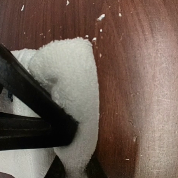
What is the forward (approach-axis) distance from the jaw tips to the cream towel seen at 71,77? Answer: 0.020m in the pointing direction.
